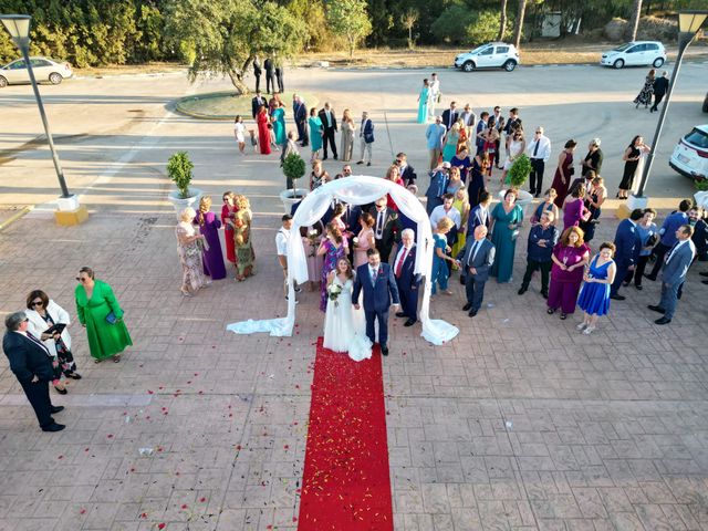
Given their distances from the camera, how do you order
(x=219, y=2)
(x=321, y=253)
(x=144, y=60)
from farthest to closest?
(x=144, y=60)
(x=219, y=2)
(x=321, y=253)

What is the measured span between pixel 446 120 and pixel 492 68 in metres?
18.2

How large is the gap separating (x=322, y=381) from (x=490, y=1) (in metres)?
40.5

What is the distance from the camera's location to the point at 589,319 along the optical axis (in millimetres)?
8188

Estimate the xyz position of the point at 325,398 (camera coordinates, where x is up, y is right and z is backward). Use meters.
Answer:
(-1.85, -0.39, -6.87)

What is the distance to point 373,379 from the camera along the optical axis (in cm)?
720

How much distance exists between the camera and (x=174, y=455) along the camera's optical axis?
6.07m

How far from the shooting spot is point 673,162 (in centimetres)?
1420

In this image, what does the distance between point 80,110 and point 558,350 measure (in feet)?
76.0

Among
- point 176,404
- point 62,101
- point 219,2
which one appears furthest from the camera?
point 62,101

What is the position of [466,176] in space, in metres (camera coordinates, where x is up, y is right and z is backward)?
(2.15, 2.71, -11.92)

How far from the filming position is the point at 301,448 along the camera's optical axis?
20.2ft

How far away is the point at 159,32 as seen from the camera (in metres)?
34.1

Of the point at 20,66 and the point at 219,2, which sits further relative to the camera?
the point at 20,66

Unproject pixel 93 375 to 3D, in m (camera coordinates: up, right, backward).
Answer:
(-1.64, -3.87, -7.34)

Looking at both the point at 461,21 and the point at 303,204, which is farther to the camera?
the point at 461,21

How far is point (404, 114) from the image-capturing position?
834 inches

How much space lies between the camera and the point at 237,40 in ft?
64.7

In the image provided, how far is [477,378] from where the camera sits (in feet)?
23.8

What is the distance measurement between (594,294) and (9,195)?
1490cm

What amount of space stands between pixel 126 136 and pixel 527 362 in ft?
56.5

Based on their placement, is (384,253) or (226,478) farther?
(384,253)

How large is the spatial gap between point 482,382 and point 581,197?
181 inches
